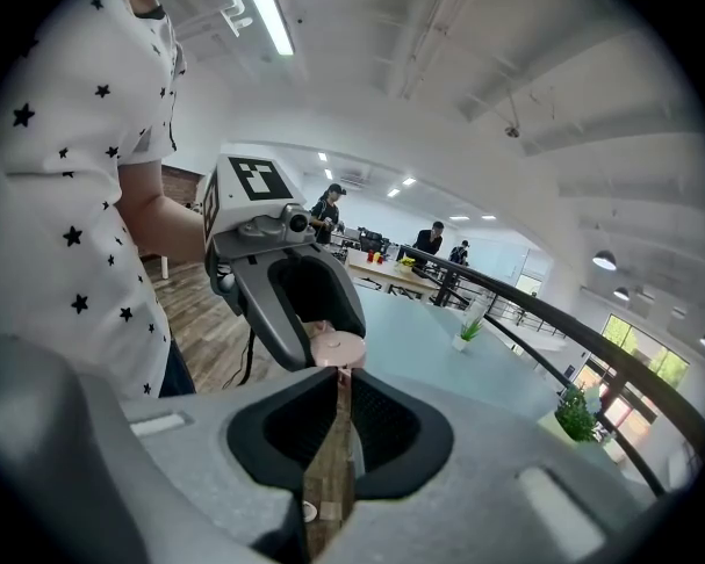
Say the depth of the surface at [490, 175]. Answer in feet. A rough figure will do.
Approx. 8ft
Camera-wise, the surface at [208, 348] or the surface at [378, 204], which is closer?
The surface at [208, 348]
What's the distance to the surface at [495, 190] from the camera position? Answer in feet. A rough figure will do.
Approx. 8ft
Tell me which of the surface at [403, 159] and the surface at [468, 332] is more distant from the lens.
The surface at [403, 159]
Distance, the surface at [390, 142] to the surface at [208, 348]? Answer in feet. A rough figure will do.
Approx. 11ft
